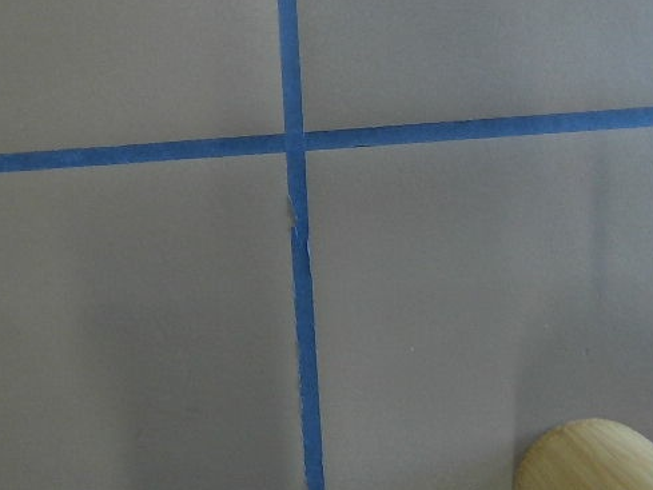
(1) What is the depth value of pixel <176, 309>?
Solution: 33.4 cm
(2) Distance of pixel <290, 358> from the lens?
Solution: 33.2 cm
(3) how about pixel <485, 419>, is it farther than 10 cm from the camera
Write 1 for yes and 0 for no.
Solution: 1
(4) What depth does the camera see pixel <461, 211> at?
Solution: 32.6 cm
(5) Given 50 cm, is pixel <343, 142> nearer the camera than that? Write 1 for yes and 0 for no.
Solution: 1
